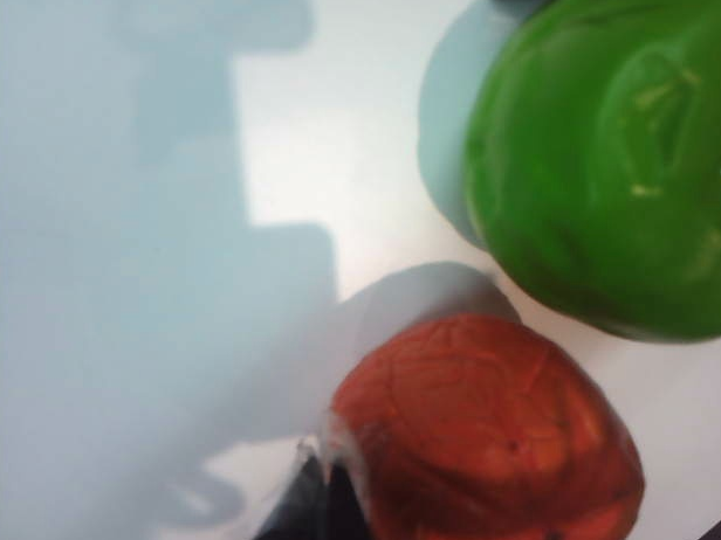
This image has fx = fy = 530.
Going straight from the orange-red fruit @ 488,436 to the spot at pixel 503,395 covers 10 millimetres.
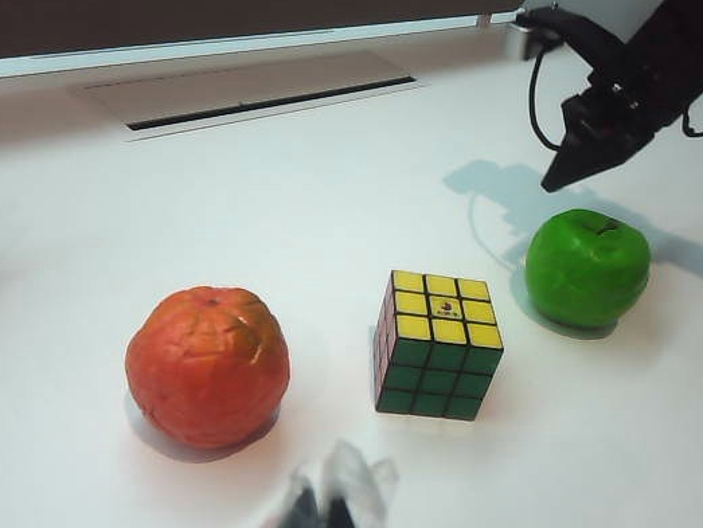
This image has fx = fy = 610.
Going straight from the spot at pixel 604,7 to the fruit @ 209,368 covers 1048 millimetres.
